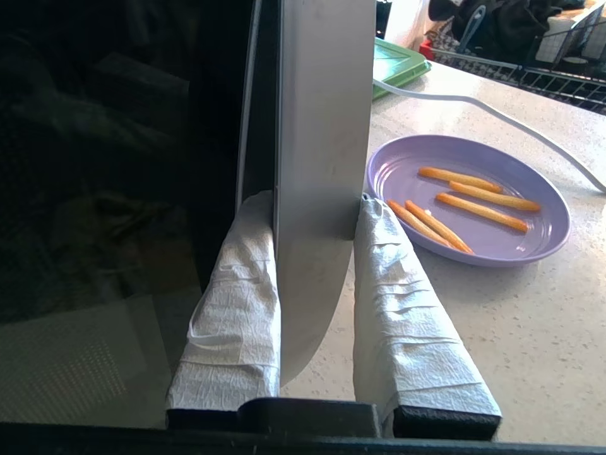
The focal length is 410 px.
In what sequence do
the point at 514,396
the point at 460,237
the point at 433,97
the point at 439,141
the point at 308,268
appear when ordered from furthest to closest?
the point at 433,97 > the point at 439,141 > the point at 460,237 > the point at 514,396 > the point at 308,268

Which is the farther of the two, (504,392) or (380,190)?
(380,190)

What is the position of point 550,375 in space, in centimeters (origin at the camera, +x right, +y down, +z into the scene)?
(18.4, 11.0, 31.4)

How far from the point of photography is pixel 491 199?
1.522 ft

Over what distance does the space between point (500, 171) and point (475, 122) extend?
0.482ft

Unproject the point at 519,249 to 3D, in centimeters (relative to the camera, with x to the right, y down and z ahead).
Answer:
(21.0, 2.2, 41.3)

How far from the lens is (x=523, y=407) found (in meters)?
0.291

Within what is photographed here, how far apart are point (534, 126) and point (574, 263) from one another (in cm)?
29.1

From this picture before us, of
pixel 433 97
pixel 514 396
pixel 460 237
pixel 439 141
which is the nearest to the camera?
pixel 514 396

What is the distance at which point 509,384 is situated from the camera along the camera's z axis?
30.3 cm

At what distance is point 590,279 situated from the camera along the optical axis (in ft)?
1.310

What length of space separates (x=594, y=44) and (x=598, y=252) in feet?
2.801

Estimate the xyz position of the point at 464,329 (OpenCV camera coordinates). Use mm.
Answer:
(129, 82, 335)

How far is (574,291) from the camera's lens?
1.260ft

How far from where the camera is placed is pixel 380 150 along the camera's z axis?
0.467 meters

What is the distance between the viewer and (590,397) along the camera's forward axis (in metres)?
0.304

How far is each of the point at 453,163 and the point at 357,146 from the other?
0.410m

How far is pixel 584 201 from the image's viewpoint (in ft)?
1.628

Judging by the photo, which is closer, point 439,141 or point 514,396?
point 514,396

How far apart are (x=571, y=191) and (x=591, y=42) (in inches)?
29.55

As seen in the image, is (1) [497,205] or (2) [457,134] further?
(2) [457,134]

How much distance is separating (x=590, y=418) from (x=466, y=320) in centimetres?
9.9

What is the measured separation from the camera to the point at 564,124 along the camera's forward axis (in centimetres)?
63.5
